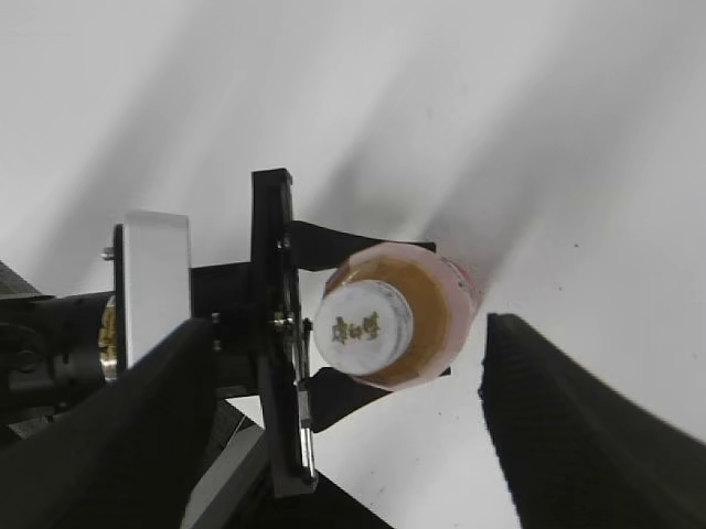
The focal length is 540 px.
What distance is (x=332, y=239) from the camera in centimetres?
25.8

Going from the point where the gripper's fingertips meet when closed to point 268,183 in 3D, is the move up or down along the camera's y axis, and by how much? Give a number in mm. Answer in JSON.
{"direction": "up", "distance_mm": 57}

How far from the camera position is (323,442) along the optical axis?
40.2 cm

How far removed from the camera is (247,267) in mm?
255

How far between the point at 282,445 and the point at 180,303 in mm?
99

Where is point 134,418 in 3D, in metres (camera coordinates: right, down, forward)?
(-0.033, 0.026, 0.080)

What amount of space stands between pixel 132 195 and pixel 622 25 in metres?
0.387

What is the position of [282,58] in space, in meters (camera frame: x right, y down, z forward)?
(-0.056, -0.144, 0.421)

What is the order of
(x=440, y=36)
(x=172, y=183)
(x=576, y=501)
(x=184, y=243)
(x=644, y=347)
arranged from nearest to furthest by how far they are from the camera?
1. (x=576, y=501)
2. (x=184, y=243)
3. (x=644, y=347)
4. (x=440, y=36)
5. (x=172, y=183)

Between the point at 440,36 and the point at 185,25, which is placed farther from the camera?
the point at 185,25

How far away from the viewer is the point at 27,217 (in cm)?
48.2

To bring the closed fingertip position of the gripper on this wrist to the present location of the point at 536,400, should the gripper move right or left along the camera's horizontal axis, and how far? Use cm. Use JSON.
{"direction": "right", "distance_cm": 3.1}

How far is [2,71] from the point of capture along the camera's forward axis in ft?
1.623

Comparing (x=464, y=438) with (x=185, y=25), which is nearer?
(x=464, y=438)

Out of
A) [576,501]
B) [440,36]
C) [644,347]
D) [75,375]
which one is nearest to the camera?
[576,501]

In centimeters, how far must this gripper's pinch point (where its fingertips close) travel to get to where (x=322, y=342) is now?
4.8

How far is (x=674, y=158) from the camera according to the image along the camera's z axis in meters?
0.346

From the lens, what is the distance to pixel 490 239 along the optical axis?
37.5 centimetres

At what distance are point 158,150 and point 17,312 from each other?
0.731ft

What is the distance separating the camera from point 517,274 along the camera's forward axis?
0.369 m

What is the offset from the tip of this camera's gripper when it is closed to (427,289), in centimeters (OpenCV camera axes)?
(2.8, -0.8, 8.3)

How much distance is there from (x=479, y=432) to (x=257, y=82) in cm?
30.8

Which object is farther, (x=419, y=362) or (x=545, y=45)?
(x=545, y=45)

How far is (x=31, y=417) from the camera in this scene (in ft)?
0.832

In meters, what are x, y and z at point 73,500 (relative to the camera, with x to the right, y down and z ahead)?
(-0.032, 0.029, 0.062)

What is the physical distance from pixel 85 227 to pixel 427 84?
309mm

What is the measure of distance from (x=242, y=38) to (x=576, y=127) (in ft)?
0.855
